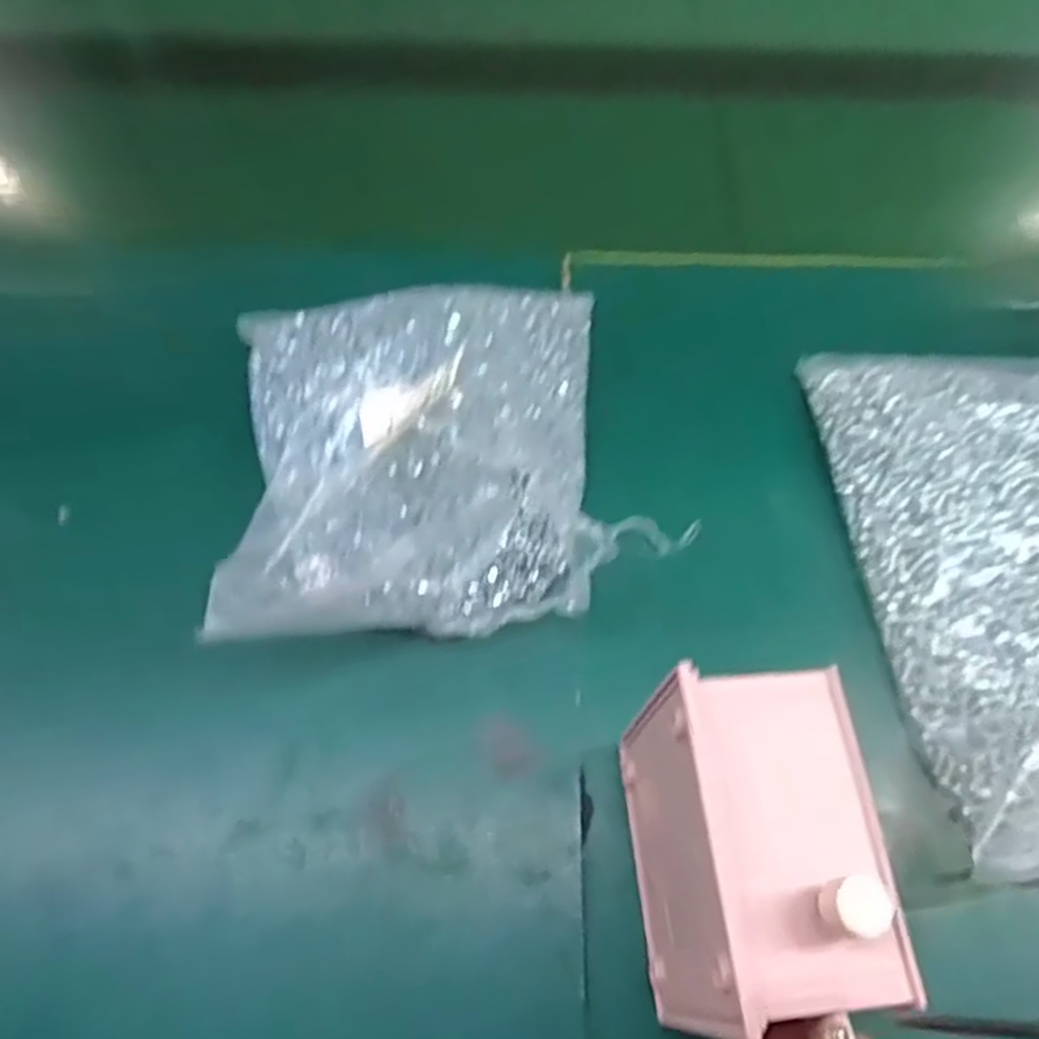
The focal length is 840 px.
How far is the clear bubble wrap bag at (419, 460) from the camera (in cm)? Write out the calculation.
Endpoints: (240, 538), (695, 535)
Actual size ~ 22.2 cm
Size in the image = sqrt((695 - 240)**2 + (538 - 535)**2) = 455 px
Depth = focal length * actual size / size in the image = 840 * 22.2 / 455 = 41.0 cm
